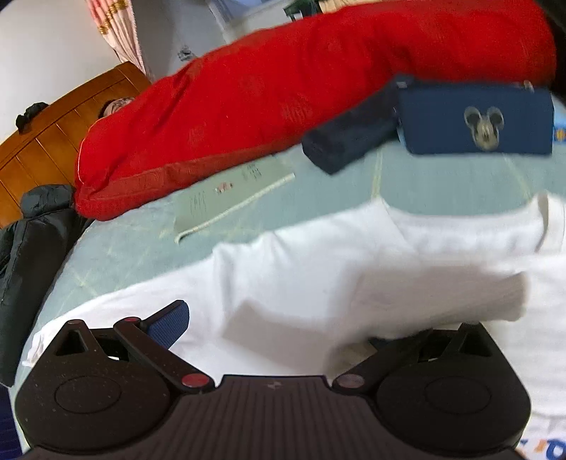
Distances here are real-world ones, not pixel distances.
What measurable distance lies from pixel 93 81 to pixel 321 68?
4.247 ft

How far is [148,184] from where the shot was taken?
486mm

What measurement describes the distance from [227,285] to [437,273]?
0.167m

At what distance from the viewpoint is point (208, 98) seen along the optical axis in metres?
0.464

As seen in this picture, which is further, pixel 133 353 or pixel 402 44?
pixel 402 44

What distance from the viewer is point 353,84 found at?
331mm

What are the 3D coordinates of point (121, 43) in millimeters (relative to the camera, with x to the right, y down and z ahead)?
(-871, -1143, 996)

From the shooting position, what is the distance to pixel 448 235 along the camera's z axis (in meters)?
0.163

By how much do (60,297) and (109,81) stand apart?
4.009 feet

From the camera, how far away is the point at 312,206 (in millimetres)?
278

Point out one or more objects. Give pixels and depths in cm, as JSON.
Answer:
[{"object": "navy Mickey case", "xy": [474, 120], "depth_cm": 19.3}, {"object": "pale booklet", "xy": [230, 198], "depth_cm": 37.0}]

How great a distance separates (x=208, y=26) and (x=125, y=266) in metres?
2.364

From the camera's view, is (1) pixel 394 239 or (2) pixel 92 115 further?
(2) pixel 92 115

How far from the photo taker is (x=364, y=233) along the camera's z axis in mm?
199

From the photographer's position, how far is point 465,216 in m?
0.170

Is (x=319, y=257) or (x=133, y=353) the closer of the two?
(x=133, y=353)

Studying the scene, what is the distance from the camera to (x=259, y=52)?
17.48 inches

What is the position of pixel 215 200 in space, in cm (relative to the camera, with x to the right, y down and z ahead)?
(-8.8, -6.5, 39.0)
